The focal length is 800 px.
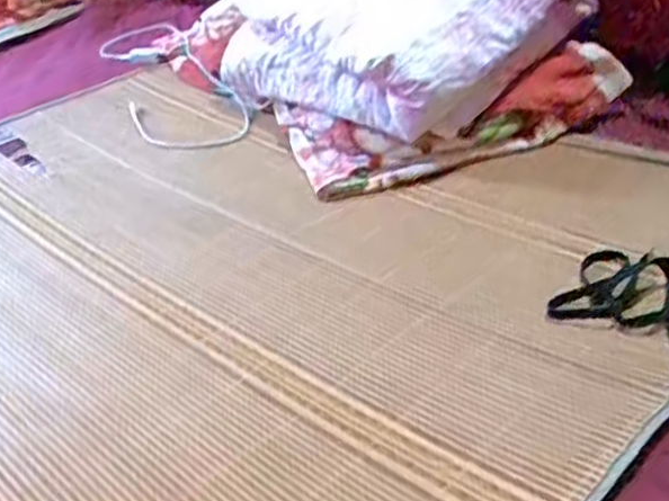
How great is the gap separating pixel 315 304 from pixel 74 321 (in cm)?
24.0

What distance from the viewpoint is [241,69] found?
115.1cm

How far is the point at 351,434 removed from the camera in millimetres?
623

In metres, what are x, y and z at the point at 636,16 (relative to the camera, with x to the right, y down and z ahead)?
(0.404, -0.314, 1.107)

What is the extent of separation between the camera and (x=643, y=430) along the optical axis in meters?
0.583

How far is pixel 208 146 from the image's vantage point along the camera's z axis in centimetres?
109.7

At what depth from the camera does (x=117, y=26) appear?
1.459 metres

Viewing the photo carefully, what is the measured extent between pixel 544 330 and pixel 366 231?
0.769 feet

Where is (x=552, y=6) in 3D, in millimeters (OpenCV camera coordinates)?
(272, -306, 1027)

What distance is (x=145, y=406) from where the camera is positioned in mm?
663

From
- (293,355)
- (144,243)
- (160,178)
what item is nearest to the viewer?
(293,355)

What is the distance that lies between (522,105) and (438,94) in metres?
0.149

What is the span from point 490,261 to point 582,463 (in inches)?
11.36

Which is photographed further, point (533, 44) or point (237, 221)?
point (533, 44)

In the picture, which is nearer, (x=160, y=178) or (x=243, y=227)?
(x=243, y=227)

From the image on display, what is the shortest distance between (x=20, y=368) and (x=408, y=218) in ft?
1.419

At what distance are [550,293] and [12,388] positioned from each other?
1.643 ft

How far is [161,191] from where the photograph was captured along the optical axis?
0.998m

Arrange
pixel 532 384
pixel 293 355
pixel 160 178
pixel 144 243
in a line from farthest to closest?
pixel 160 178 > pixel 144 243 > pixel 293 355 > pixel 532 384

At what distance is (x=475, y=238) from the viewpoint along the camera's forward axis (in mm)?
850

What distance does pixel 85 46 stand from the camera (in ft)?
4.671

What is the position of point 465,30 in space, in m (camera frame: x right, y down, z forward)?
(0.155, -0.262, 0.969)
